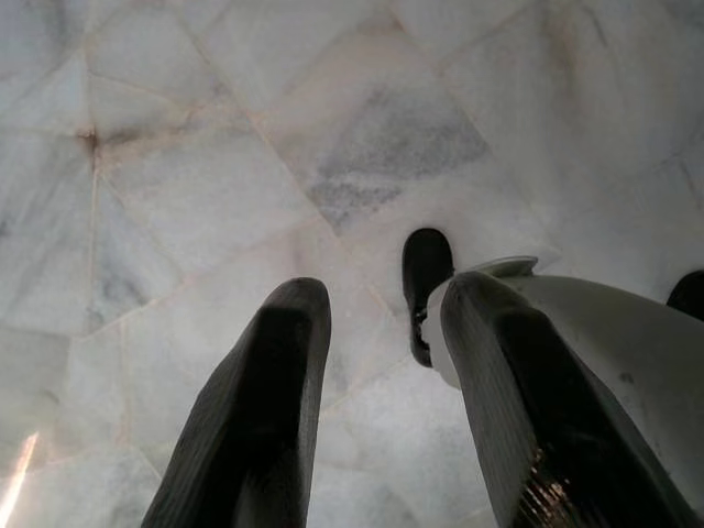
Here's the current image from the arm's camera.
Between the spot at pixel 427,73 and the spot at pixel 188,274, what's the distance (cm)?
47.1 cm

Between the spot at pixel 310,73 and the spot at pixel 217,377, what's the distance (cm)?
65.7 cm

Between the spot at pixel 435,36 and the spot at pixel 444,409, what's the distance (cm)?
54.8 cm

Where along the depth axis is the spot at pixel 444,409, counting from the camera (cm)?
67.4 cm

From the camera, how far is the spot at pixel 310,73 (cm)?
65.8 cm

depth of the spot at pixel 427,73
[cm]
64.3 cm

